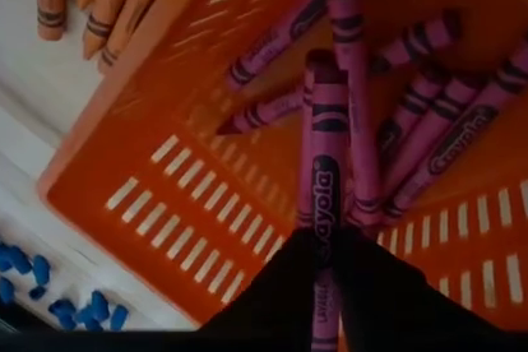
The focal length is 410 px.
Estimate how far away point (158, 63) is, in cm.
9.4
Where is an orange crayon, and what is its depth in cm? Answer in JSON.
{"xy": [106, 15], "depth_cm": 14.3}
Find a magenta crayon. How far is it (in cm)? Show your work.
Position in the image: (432, 35)
Edges: (371, 68), (459, 19)
Apparent size = √((459 − 371)² + (68 − 19)²) = 101 px
Physical size ≈ 2.6 cm
Distance from the camera = focal length × physical size ÷ apparent size = 410 × 2.6 ÷ 101 = 10.6 cm
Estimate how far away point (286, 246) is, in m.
0.092
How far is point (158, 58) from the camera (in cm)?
9.1
